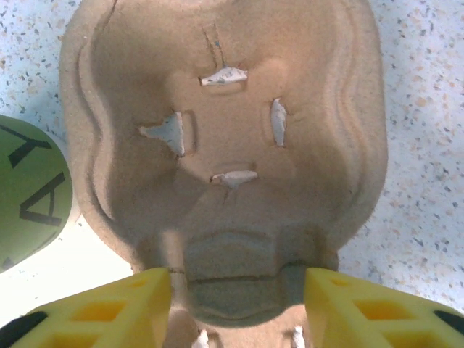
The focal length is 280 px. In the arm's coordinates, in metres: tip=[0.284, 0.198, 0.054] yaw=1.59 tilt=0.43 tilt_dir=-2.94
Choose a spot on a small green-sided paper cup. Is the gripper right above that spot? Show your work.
Small green-sided paper cup: pixel (36, 185)
Where the gripper would land: (237, 282)
Error right in the picture ≈ -0.077 m
Error up in the picture ≈ 0.032 m
Picture right, in the arm's axes = (cos(yaw), sin(yaw)) = (cos(1.59), sin(1.59)) = (-0.019, 1.000)
Picture up, in the arm's axes = (-sin(yaw), cos(yaw)) = (-1.000, -0.019)
Move = error right * picture right + error up * picture up = -0.077 * (-0.019, 1.000) + 0.032 * (-1.000, -0.019) = (-0.031, -0.078) m
Goal = tip + move = (0.284, 0.198) + (-0.031, -0.078) = (0.253, 0.120) m
Length of the move = sqrt((-0.031)^2 + (-0.078)^2) = 0.084 m
Lined up (within 0.02 m)? 0.084 >= 0.02, so no
